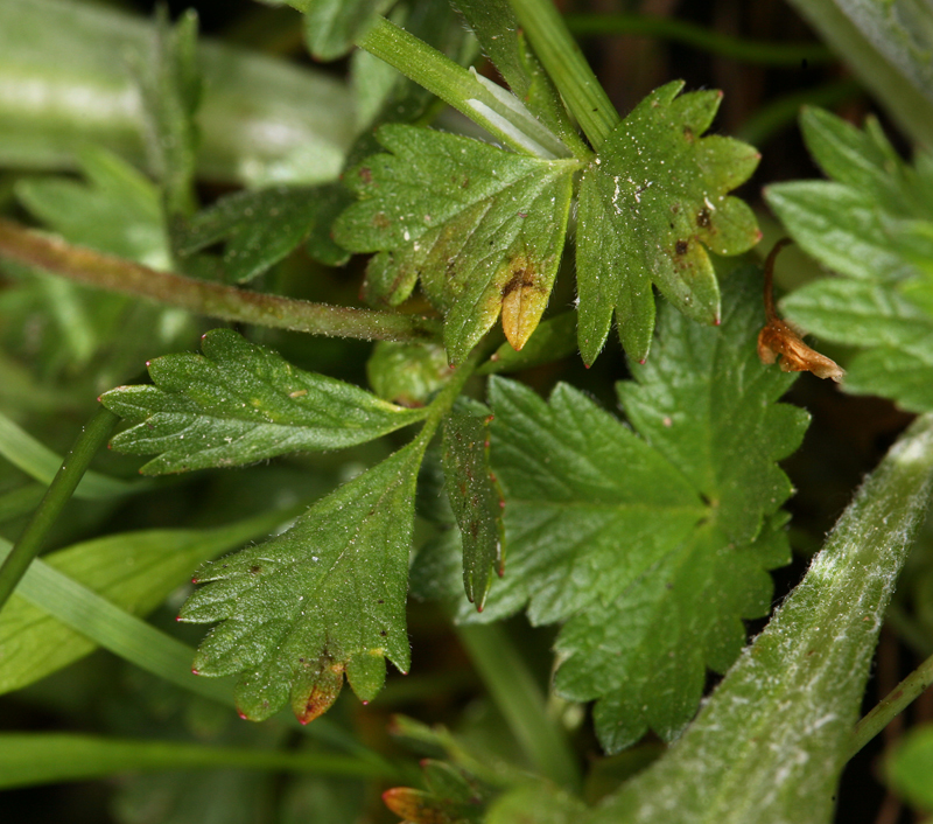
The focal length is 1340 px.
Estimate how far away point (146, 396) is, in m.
0.061
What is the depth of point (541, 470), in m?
0.067
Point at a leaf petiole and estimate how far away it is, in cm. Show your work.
Pixel: (462, 90)
Edge pixels: (369, 29), (572, 155)
Span in pixels = √((572 − 369)² + (155 − 29)²) = 239 px
Real span ≈ 1.1 cm
Depth = focal length × real span ÷ span in pixels = 1340 × 1.1 ÷ 239 = 6.2 cm
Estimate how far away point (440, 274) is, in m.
0.062
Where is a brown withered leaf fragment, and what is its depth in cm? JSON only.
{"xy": [788, 336], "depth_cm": 6.2}
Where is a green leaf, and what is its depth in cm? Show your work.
Pixel: (649, 516)
Edge pixels: (603, 744), (736, 271)
Span in pixels = √((736 − 603)² + (744 − 271)²) = 491 px
Real span ≈ 2.4 cm
Depth = focal length × real span ÷ span in pixels = 1340 × 2.4 ÷ 491 = 6.5 cm
